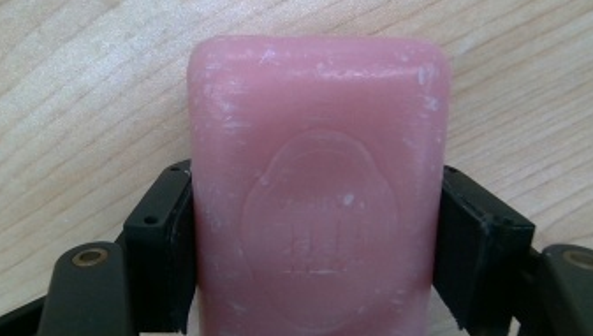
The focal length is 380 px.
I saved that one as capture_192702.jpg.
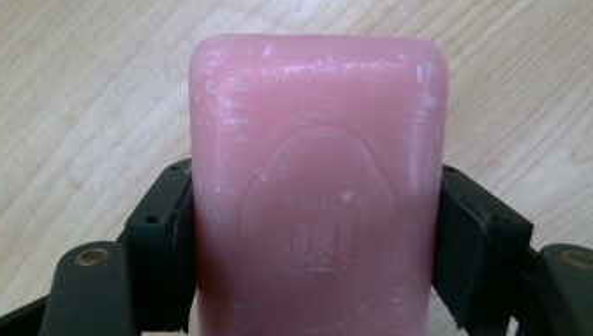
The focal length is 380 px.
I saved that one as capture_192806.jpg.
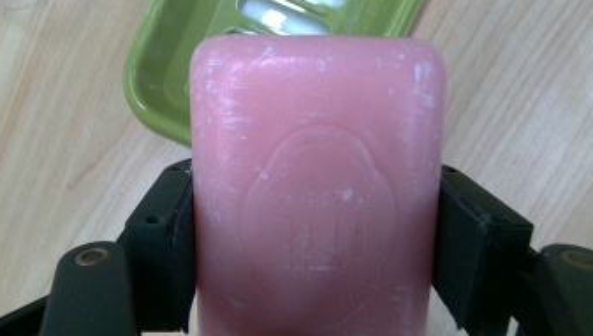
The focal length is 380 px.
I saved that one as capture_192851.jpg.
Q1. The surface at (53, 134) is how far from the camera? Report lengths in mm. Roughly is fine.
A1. I'd estimate 185 mm.

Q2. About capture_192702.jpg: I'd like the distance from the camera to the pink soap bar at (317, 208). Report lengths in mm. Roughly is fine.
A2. Approximately 71 mm.

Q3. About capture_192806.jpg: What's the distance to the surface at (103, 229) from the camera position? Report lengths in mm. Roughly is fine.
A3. 135 mm, roughly.

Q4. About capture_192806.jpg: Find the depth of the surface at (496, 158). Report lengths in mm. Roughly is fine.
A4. Somewhere near 137 mm.

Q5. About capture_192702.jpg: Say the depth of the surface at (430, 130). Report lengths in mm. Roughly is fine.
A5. Roughly 71 mm.

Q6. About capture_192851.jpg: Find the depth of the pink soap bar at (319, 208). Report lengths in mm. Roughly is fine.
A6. It's about 73 mm away.

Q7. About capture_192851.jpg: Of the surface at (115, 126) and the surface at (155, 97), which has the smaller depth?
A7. Closer: the surface at (155, 97)

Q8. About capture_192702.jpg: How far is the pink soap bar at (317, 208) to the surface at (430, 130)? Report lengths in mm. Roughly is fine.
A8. 25 mm or so.

